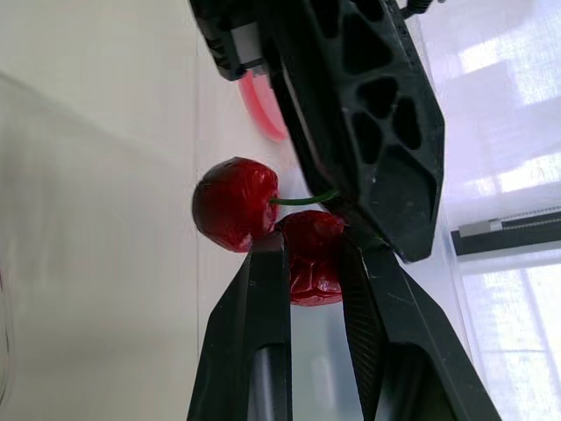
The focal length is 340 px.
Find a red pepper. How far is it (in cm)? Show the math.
Location: (234, 214)
Opposite edges: (222, 245), (250, 159)
Span in pixels = √((250 - 222)² + (245 - 159)²) = 90 px
True span ≈ 2.9 cm
Distance = focal length × true span / span in pixels = 340 × 2.9 / 90 = 11.0 cm
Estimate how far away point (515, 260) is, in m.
0.638
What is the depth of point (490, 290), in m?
0.645
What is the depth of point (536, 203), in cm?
65.1
